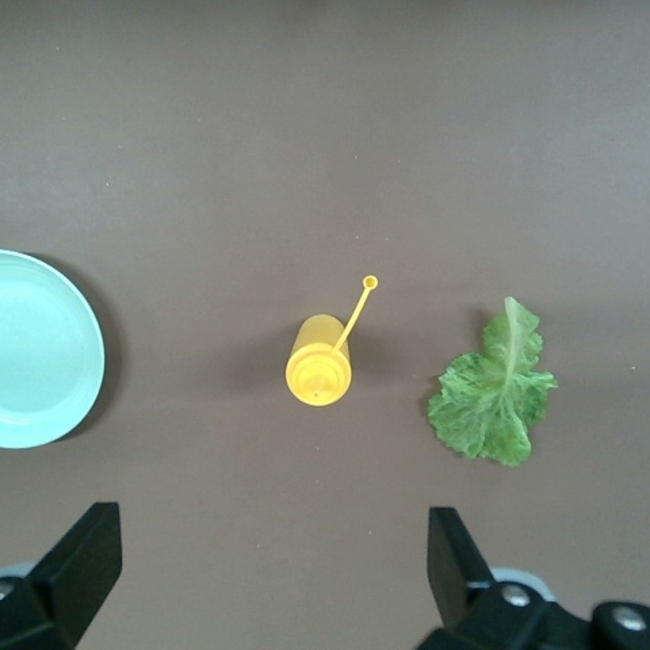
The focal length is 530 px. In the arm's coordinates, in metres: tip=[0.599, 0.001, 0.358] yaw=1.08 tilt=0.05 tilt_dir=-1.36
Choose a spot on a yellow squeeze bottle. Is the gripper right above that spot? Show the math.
Yellow squeeze bottle: pixel (317, 369)
Spot straight below the gripper: (306, 367)
Gap right in the picture ~ 0.008 m
Gap up in the picture ~ 0.000 m
Picture right, in the arm's axes = (cos(yaw), sin(yaw)) = (cos(1.08), sin(1.08)) = (0.471, 0.882)
Picture up, in the arm's axes = (-sin(yaw), cos(yaw)) = (-0.882, 0.471)
Move = gap right * picture right + gap up * picture up = 0.008 * (0.471, 0.882) + 0.000 * (-0.882, 0.471) = (0.004, 0.007) m
Goal = tip + move = (0.599, 0.001) + (0.004, 0.007) = (0.603, 0.008) m
Distance to move = sqrt(0.004**2 + 0.007**2) = 0.008 m
Lined up (within 0.02 m)? 0.008 < 0.02, so yes
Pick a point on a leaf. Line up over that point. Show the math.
Leaf: pixel (486, 406)
Spot straight below the gripper: (306, 367)
Gap right in the picture ~ 0.170 m
Gap up in the picture ~ -0.070 m
Picture right, in the arm's axes = (cos(yaw), sin(yaw)) = (cos(1.08), sin(1.08)) = (0.471, 0.882)
Picture up, in the arm's axes = (-sin(yaw), cos(yaw)) = (-0.882, 0.471)
Move = gap right * picture right + gap up * picture up = 0.170 * (0.471, 0.882) + (-0.070) * (-0.882, 0.471) = (0.142, 0.117) m
Goal = tip + move = (0.599, 0.001) + (0.142, 0.117) = (0.741, 0.118) m
Distance to move = sqrt(0.142**2 + 0.117**2) = 0.184 m
Lined up before moving (within 0.02 m)? 0.184 >= 0.02, so no
